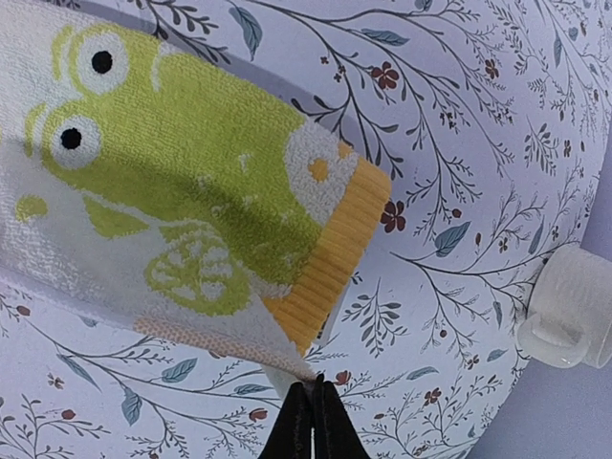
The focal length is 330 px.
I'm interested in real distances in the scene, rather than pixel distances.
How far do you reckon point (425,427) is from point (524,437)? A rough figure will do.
Around 17 centimeters

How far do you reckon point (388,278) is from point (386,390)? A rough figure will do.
Around 9 centimeters

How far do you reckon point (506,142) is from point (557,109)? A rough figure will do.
Around 9 centimeters

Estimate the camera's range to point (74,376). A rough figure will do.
Around 13 centimeters

